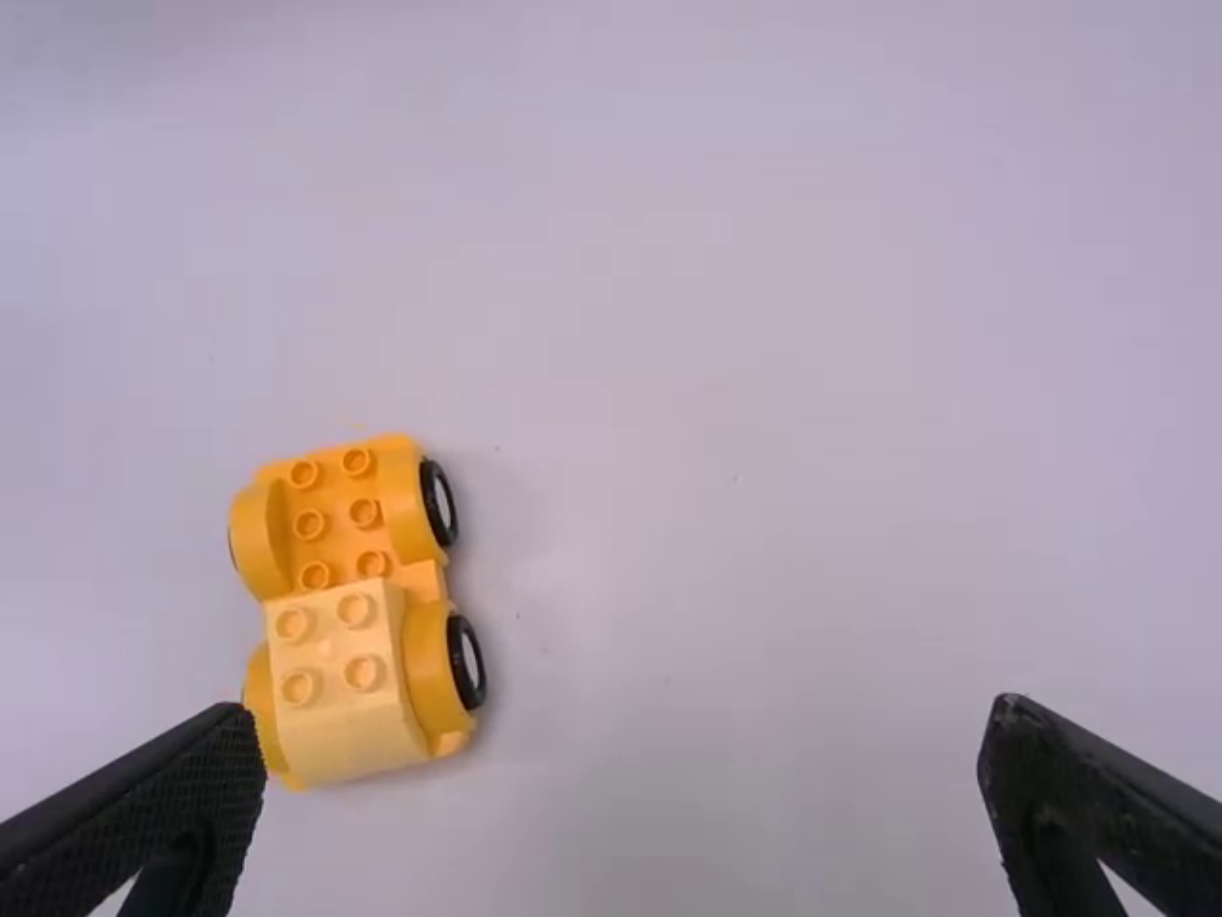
### Give the depth of the small orange-yellow plastic block at <346, 717> relative to the camera.
roughly 7.2 inches

### Can I get the width of the small orange-yellow plastic block at <346, 717>?
roughly 1.2 inches

### Can you estimate how long the small orange-yellow plastic block at <346, 717> is?
roughly 1.9 inches

